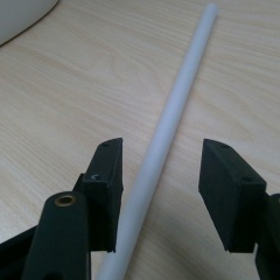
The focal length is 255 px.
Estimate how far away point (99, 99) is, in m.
0.177
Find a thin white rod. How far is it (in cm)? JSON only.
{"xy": [182, 88], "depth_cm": 17.2}
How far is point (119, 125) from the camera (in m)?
0.163
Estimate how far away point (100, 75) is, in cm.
19.0
